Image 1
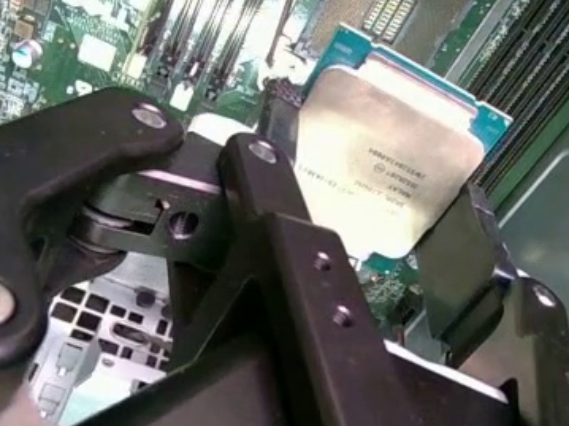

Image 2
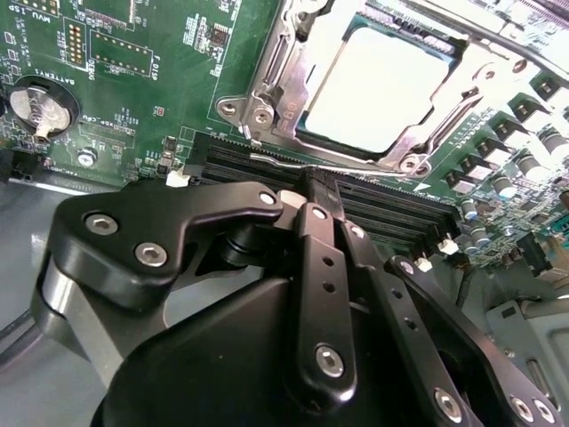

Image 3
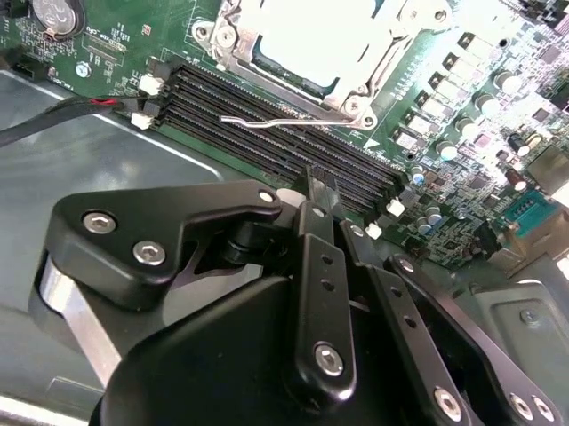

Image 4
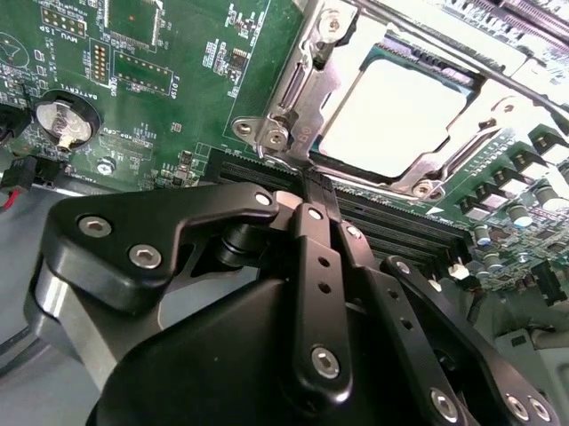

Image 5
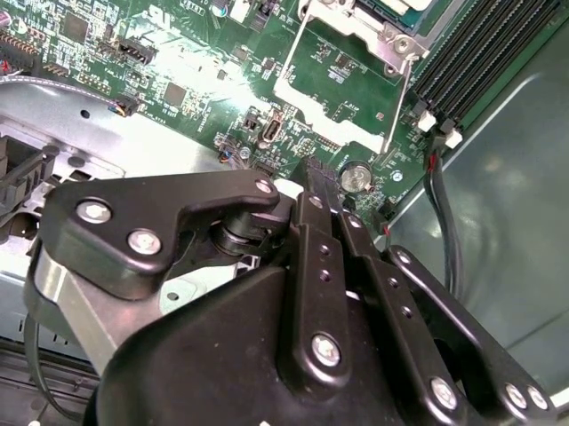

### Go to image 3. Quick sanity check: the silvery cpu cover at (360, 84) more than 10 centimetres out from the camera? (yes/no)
Yes.

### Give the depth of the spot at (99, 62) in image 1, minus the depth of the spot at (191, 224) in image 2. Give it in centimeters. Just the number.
17.0

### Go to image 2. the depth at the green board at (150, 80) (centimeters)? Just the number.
12.9

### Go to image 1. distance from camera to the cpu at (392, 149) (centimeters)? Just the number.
14.1

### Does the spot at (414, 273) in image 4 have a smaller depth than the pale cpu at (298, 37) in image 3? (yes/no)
Yes.

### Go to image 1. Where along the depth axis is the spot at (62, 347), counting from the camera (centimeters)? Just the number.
31.0

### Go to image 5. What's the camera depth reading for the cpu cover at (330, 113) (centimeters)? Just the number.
21.0

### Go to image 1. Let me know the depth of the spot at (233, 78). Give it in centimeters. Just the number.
25.5

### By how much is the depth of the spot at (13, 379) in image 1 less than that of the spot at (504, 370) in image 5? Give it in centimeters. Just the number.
2.6

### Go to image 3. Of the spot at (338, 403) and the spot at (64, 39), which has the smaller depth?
spot at (338, 403)

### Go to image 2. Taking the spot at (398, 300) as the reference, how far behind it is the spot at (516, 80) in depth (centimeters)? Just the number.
4.2

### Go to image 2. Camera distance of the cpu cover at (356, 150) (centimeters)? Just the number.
15.0

